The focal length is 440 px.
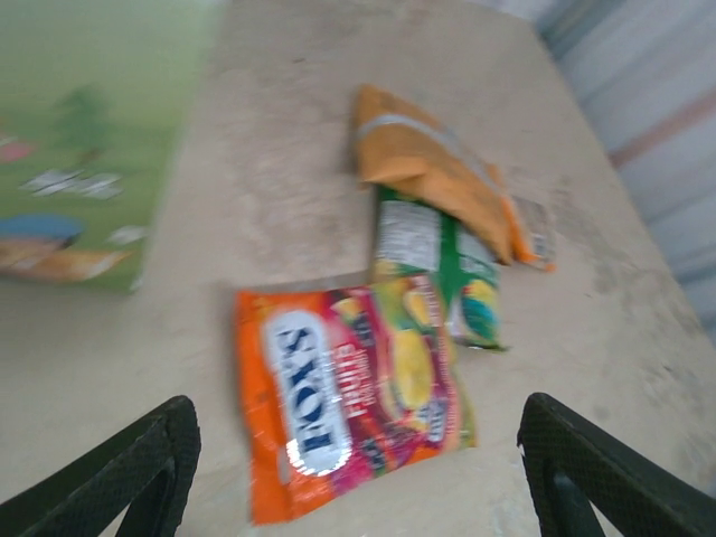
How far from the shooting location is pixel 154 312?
0.263m

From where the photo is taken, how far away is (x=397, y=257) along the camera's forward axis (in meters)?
0.350

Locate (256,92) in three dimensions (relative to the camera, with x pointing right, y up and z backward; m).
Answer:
(-0.083, 0.149, -0.374)

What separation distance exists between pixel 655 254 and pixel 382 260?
1.658 ft

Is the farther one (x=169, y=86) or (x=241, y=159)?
(x=241, y=159)

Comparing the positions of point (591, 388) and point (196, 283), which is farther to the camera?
point (591, 388)

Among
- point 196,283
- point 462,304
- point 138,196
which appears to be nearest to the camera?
point 138,196

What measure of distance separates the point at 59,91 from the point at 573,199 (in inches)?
23.37

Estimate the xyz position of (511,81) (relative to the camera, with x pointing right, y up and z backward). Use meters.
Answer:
(0.229, 0.267, -0.626)

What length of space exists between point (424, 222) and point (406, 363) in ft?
0.432

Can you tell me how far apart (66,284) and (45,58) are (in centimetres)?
17.6

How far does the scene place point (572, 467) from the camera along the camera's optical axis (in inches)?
2.88

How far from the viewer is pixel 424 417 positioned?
29.1 cm

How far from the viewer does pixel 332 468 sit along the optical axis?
260 millimetres

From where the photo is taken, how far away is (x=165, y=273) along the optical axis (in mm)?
275

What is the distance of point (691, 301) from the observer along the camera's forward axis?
68.0 centimetres

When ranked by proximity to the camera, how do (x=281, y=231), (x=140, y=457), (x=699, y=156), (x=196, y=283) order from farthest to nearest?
1. (x=699, y=156)
2. (x=281, y=231)
3. (x=196, y=283)
4. (x=140, y=457)

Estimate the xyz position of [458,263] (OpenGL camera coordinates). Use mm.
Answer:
(89, 2, -369)

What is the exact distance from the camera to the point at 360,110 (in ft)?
1.326

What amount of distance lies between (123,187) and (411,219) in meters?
0.247

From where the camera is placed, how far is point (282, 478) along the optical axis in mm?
253

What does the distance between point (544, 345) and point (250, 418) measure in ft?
0.999

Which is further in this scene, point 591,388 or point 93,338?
point 591,388
